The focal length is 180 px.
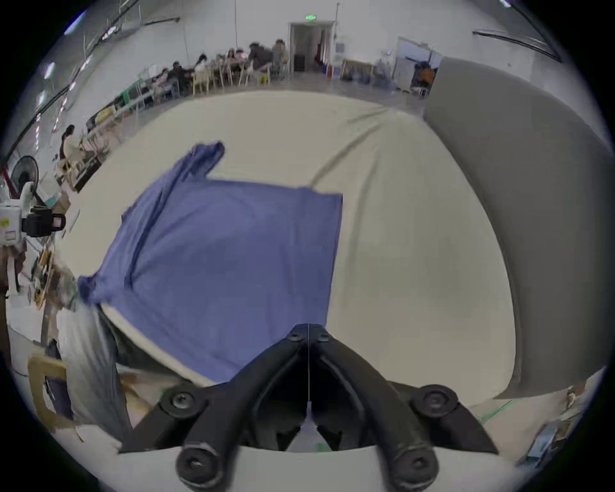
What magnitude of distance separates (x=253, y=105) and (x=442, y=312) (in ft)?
3.650

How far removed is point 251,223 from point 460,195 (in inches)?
24.24

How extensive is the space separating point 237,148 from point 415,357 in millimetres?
672

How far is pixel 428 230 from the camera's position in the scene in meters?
0.348

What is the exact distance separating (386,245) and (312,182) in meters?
0.216

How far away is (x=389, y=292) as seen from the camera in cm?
27.6

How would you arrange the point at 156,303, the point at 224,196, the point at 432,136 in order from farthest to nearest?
1. the point at 432,136
2. the point at 224,196
3. the point at 156,303

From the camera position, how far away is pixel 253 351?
0.739 ft

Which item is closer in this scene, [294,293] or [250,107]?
[294,293]

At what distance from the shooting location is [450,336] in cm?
23.0

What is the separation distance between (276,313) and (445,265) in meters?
0.338

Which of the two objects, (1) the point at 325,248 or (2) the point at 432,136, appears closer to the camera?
(1) the point at 325,248

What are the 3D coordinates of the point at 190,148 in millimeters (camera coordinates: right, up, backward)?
(-422, 352, -506)

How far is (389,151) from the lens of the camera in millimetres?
514

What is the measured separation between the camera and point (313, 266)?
0.974 ft

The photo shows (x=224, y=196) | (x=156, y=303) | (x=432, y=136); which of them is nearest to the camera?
(x=156, y=303)

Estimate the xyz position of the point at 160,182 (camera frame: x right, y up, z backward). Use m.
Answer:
(-0.426, 0.186, -0.394)

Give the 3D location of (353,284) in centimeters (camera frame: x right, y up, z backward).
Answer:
(7.4, -6.1, -28.3)

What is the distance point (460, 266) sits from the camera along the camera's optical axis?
0.989ft

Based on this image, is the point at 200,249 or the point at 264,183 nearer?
the point at 200,249

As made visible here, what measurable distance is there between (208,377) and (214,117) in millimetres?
1001

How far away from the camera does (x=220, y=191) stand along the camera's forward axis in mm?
377

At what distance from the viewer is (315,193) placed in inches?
15.02
